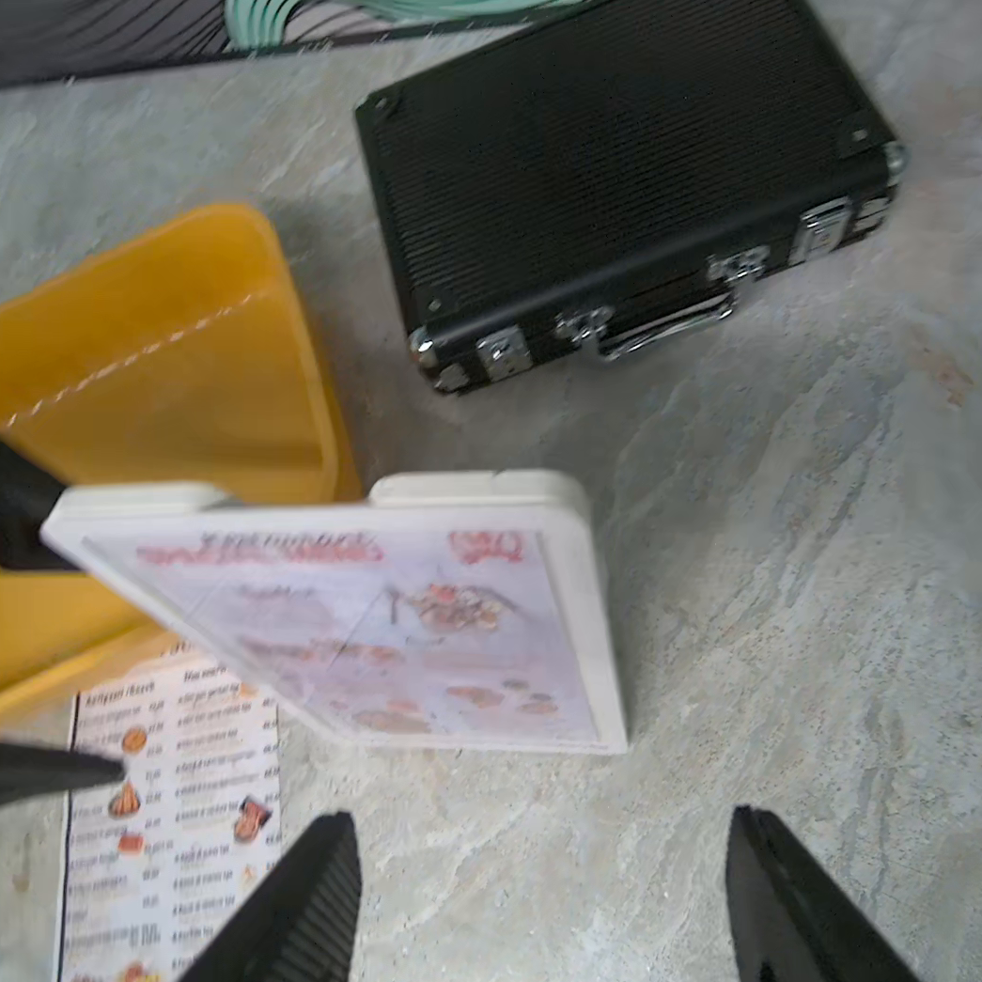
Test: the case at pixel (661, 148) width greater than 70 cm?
no
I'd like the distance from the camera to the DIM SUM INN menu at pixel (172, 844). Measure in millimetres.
359 mm
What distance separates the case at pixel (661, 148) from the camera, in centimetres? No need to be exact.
37 cm
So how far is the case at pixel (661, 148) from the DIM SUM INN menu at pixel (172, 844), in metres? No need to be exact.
0.47 m
